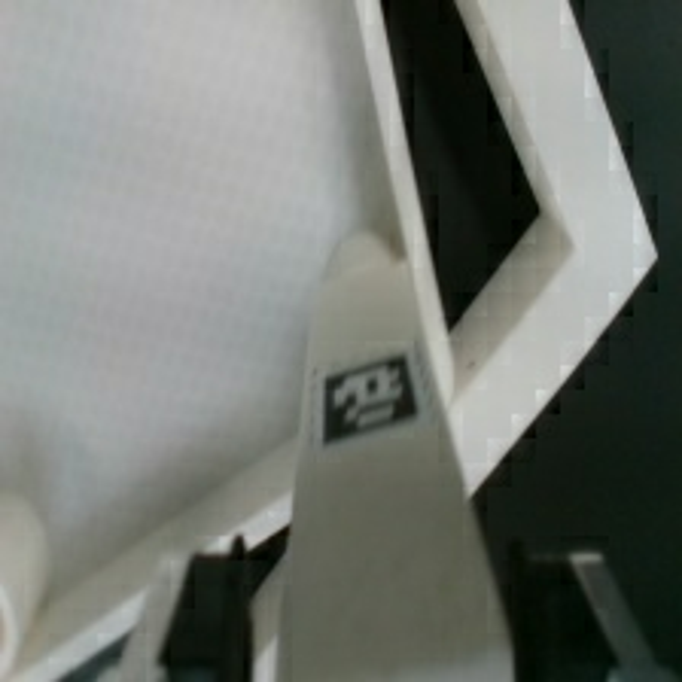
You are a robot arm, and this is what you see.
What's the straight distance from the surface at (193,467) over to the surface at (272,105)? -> Roughly 3.0 inches in a straight line.
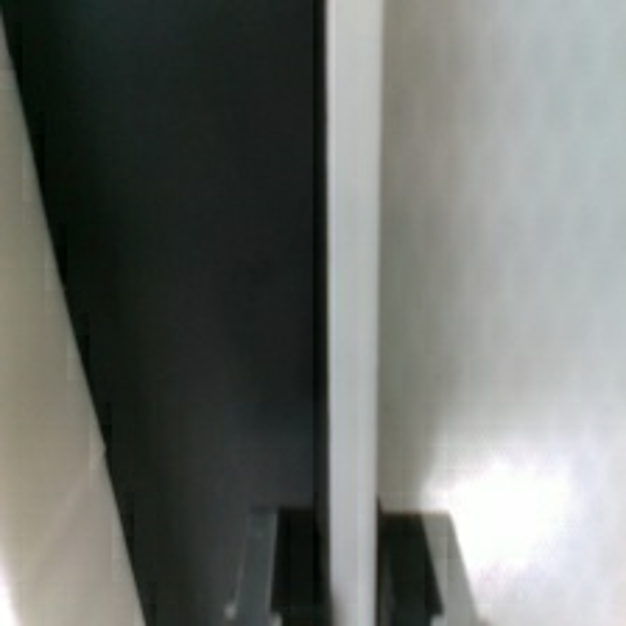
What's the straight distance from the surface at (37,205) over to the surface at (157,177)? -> Roughly 1.0 inches in a straight line.
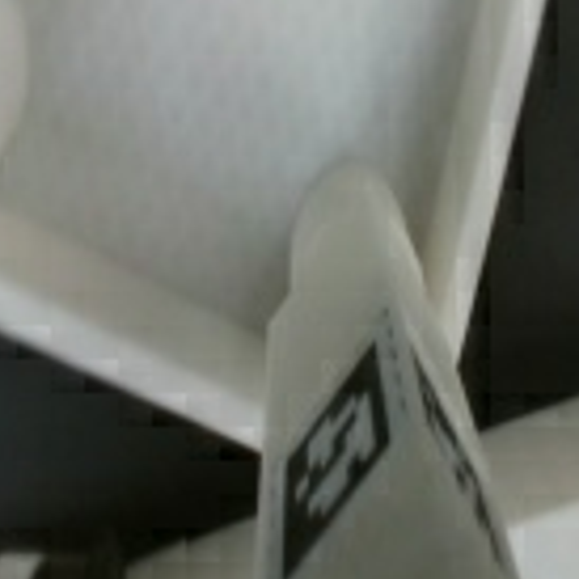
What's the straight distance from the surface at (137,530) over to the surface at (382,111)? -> Roughly 3.9 inches in a straight line.
